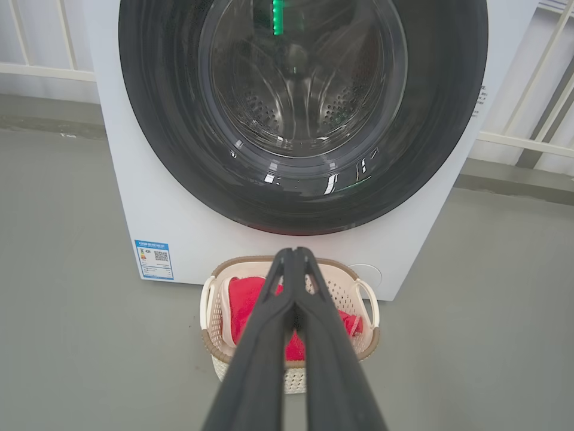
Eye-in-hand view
(1) Estimate the distance between the camera and pixel x=416, y=234.
Solution: 0.543 m
(2) When you look at this photo, can you tell me which of the two, pixel x=472, y=193 or pixel x=415, y=347, is positioned farther away from the camera that took it?
Solution: pixel x=472, y=193
(3) Which has more distance from the camera: pixel x=448, y=161 or pixel x=352, y=281?
Solution: pixel x=352, y=281
(4) Along the viewing direction, how far away is pixel x=479, y=400?
Solution: 0.547 m
(5) What's the camera depth reading for pixel x=366, y=197?
Solution: 0.494 m
(6) Measure pixel x=415, y=347 to pixel x=352, y=281, straight line.
Solution: 0.218 m
(7) In three-dimensional space, how far apart are pixel x=366, y=197 and pixel x=479, y=400?
Solution: 0.482 m
